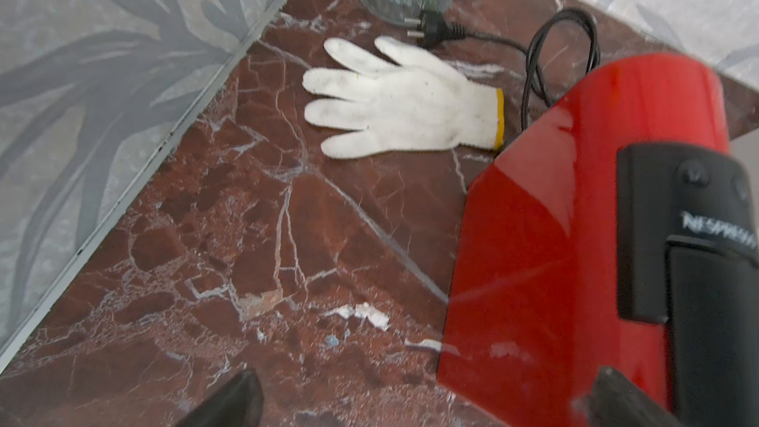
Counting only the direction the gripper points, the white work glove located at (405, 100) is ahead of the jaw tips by 291 mm.
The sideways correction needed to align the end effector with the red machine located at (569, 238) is 72 mm to the right.
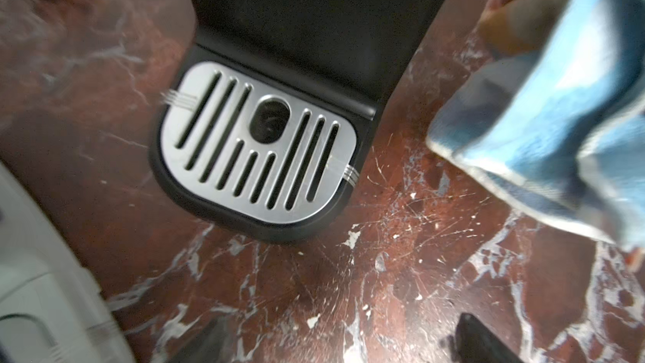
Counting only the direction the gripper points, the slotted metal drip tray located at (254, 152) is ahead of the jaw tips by 74 mm.
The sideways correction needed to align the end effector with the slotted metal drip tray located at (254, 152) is 49 mm to the left.
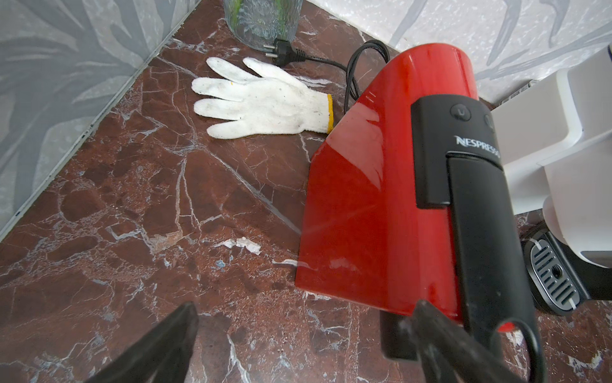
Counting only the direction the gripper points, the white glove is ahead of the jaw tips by 284 mm.
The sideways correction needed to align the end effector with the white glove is 65 mm to the left.
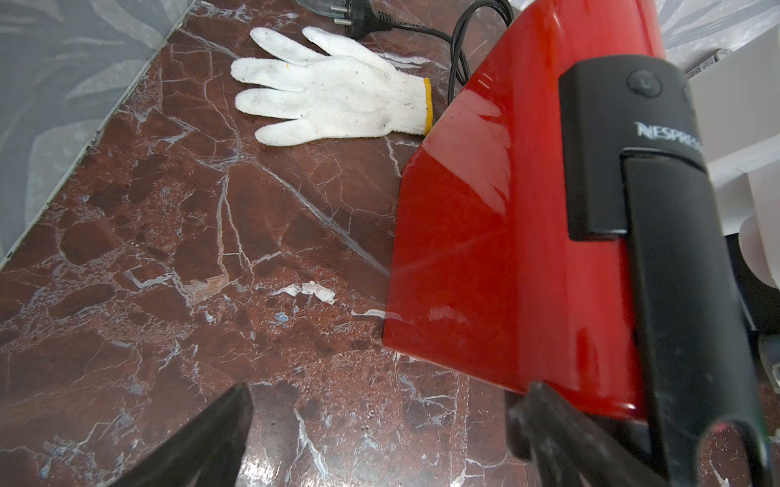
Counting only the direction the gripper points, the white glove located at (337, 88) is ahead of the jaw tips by 272 mm.
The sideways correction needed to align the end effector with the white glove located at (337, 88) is 55 mm to the left.
